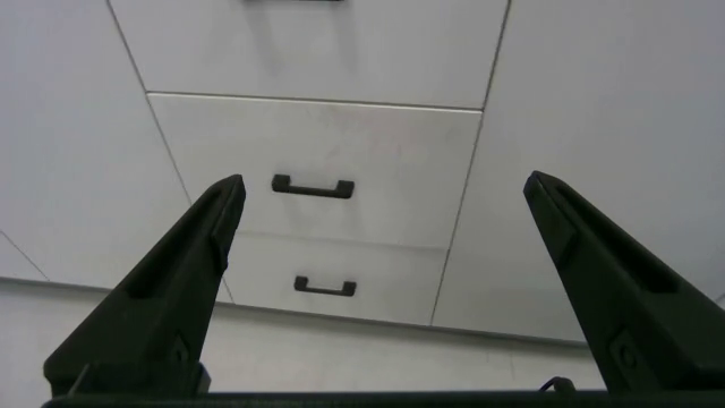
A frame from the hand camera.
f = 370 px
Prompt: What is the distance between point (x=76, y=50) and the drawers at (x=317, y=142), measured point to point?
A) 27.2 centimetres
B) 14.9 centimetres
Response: A

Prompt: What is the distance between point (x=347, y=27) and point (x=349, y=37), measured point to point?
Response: 0.9 centimetres

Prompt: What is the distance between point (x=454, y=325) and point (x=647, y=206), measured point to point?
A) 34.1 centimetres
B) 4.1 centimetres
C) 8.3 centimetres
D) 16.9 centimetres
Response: A

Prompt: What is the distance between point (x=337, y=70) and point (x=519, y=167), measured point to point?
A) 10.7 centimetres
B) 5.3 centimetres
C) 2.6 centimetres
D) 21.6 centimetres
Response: D

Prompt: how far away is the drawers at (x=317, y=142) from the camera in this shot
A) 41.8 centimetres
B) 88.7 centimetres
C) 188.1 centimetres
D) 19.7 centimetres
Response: A

